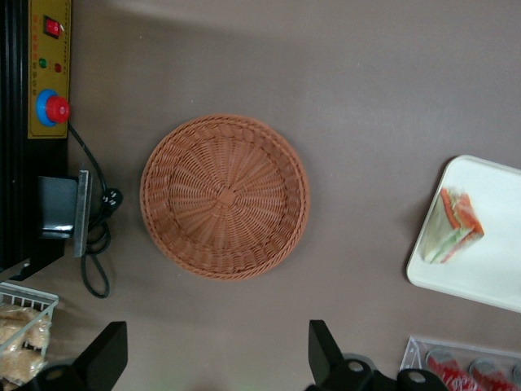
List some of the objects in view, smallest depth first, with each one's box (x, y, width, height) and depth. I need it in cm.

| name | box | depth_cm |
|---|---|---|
| black machine | [0, 0, 70, 280] | 45.5 |
| wrapped sandwich | [420, 188, 64, 76] | 52.4 |
| round brown wicker basket | [140, 115, 169, 165] | 58.4 |
| plastic-wrapped bread | [0, 304, 51, 45] | 59.7 |
| plastic-wrapped bread | [0, 349, 46, 35] | 60.7 |
| white wire basket | [0, 283, 59, 74] | 61.9 |
| white rectangular tray | [407, 156, 114, 156] | 62.9 |

